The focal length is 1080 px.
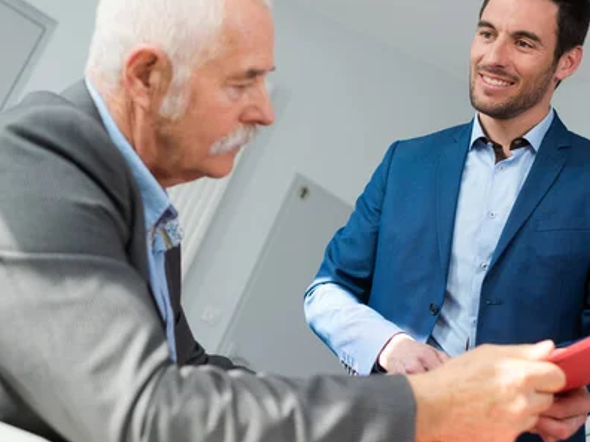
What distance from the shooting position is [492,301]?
6.57 feet

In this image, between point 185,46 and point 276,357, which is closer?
point 185,46

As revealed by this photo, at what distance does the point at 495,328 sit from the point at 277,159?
4383 millimetres

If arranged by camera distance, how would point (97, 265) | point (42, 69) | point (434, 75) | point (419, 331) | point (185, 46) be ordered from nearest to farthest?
1. point (97, 265)
2. point (185, 46)
3. point (419, 331)
4. point (42, 69)
5. point (434, 75)

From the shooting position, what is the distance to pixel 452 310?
208 cm

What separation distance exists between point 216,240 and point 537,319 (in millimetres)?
4169

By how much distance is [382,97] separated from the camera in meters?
6.77

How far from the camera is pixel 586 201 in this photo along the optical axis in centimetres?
209

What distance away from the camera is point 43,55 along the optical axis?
578 centimetres

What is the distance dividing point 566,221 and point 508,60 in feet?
1.41

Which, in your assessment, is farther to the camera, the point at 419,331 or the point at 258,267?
the point at 258,267

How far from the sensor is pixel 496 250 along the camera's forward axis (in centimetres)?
206

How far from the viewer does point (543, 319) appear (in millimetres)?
2000

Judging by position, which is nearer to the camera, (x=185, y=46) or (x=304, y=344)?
(x=185, y=46)

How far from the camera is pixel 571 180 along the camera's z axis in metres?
2.14

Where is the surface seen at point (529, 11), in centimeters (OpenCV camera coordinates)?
(52, -47, 238)

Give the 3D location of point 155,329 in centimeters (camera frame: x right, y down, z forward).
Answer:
(-13, 10, 101)

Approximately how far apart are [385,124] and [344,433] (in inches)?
231

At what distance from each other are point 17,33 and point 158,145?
465 centimetres

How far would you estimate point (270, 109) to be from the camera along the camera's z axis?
1436 mm

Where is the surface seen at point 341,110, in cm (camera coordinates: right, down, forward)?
(29, -68, 660)

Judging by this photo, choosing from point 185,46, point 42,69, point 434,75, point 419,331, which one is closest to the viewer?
point 185,46

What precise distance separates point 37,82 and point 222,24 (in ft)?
15.1
